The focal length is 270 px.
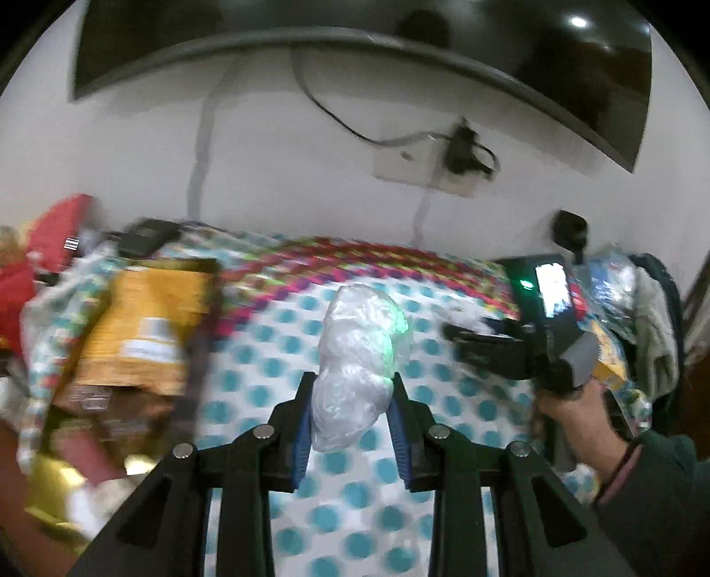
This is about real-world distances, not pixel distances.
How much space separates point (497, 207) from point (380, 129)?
239 mm

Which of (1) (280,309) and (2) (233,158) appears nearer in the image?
(1) (280,309)

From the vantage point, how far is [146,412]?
0.486 feet

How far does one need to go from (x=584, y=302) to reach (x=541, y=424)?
1.015 feet

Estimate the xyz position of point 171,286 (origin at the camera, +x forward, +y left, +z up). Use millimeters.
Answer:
(206, 160, 18)

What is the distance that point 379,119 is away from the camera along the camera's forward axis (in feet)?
1.031

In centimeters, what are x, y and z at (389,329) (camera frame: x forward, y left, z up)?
(12.7, -1.8, -1.1)

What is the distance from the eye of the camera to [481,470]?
61 millimetres

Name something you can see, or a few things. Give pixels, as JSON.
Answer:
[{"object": "dark sleeve", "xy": [656, 506]}]

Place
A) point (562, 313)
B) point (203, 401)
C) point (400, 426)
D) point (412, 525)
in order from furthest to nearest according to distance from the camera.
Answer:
point (203, 401) > point (562, 313) > point (412, 525) > point (400, 426)

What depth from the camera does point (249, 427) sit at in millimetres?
204

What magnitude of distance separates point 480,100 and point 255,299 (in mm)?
424

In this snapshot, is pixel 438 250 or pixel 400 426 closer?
pixel 400 426

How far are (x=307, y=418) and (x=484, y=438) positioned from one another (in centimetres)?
21.6

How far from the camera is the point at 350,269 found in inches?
15.17

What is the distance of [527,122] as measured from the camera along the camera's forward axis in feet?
0.944

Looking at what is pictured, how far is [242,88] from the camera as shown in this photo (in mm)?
270

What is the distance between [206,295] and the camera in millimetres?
236
